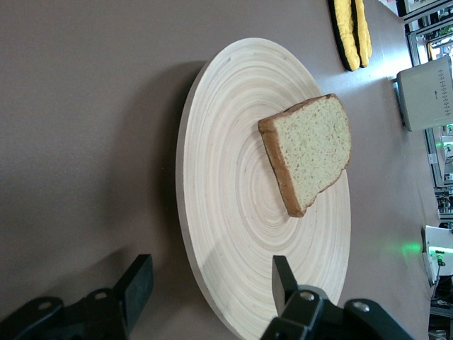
how far away is the bread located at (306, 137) from the gripper's fingertips in x, y and z? use centimetres and camera axes x right, y down, z forward, measuring from the fingertips. (10.0, -10.3, 15.2)
